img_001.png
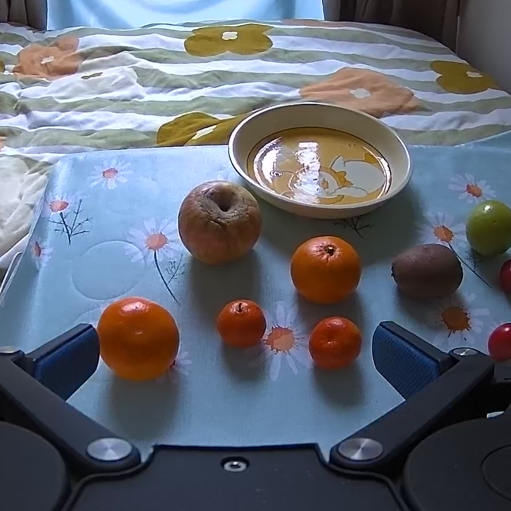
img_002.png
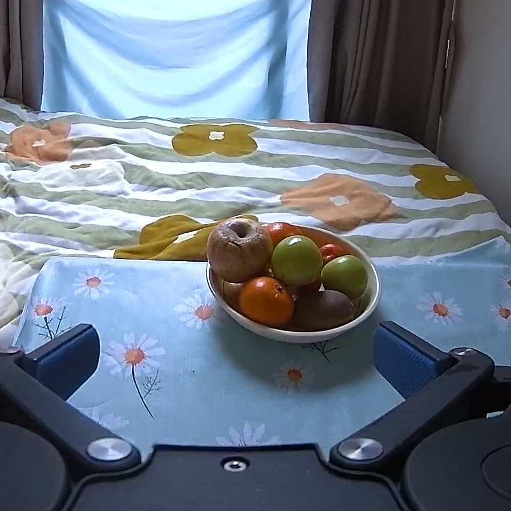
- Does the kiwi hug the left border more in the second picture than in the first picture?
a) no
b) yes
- b
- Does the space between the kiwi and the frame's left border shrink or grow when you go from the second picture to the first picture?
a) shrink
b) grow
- b
